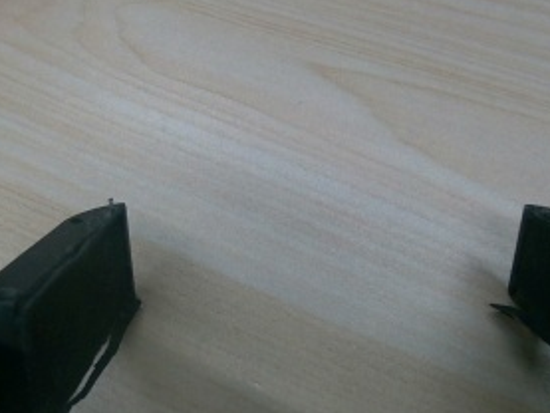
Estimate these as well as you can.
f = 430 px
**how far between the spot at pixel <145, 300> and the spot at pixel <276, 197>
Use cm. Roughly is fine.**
The distance from the spot at pixel <145, 300> to the spot at pixel <276, 197> is 4 centimeters.

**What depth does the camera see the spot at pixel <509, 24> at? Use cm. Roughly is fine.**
The camera depth at the spot at pixel <509, 24> is 14 centimeters.

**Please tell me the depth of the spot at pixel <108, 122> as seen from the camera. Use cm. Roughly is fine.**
The distance from the camera to the spot at pixel <108, 122> is 12 centimeters.

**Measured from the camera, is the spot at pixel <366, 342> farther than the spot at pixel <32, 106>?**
nope

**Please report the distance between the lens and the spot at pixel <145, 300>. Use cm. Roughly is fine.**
Measured from the camera, the spot at pixel <145, 300> is 10 centimeters away.

